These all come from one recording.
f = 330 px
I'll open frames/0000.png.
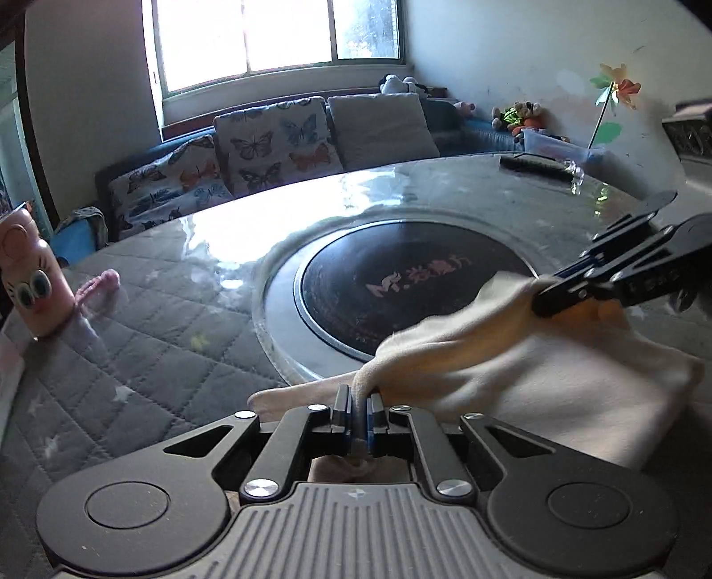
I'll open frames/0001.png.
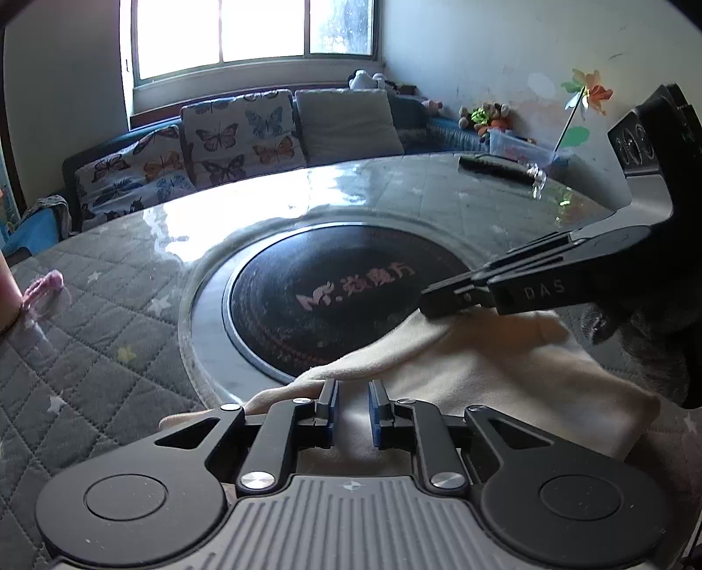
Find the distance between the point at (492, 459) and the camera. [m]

0.068

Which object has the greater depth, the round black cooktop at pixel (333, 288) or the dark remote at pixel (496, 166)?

dark remote

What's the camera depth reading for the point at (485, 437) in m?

0.076

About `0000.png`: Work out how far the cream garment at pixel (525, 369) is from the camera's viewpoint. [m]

0.170

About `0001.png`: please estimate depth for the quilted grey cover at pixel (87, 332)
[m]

0.227

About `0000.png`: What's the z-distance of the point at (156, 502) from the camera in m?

0.049

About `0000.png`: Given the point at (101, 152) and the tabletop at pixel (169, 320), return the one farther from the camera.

point at (101, 152)

